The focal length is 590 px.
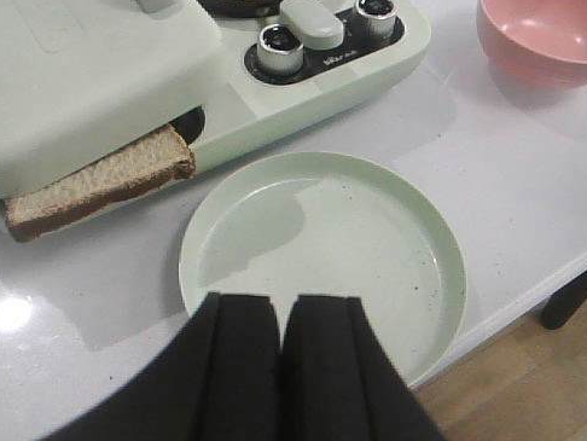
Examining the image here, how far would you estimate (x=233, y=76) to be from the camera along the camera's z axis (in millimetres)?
419

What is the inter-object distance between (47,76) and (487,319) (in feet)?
1.016

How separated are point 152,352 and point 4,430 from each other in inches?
3.49

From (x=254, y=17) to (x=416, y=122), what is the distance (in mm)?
156

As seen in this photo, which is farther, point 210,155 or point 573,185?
point 573,185

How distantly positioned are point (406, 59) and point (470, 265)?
160mm

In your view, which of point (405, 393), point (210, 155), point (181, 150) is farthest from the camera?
point (210, 155)

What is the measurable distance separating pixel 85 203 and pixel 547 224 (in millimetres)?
323

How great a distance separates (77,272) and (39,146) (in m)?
0.104

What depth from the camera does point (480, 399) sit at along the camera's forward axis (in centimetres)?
112.7

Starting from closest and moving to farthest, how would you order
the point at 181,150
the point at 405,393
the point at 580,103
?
the point at 405,393 → the point at 181,150 → the point at 580,103

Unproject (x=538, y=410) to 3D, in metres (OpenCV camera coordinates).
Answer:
(0.451, 0.350, 1.121)

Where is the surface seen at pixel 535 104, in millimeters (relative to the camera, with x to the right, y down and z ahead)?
(208, -100, 511)

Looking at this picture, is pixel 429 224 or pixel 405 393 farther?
pixel 429 224

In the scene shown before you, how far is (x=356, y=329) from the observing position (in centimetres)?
10.3

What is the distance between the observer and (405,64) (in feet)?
1.478

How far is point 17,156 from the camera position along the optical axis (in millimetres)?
313

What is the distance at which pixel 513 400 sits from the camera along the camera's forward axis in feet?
3.702

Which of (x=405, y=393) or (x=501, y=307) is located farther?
(x=501, y=307)

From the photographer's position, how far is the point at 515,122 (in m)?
0.498

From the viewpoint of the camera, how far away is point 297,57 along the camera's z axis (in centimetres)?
41.3

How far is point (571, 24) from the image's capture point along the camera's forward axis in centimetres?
54.7

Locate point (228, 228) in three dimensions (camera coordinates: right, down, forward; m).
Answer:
(-0.045, 0.006, 0.410)
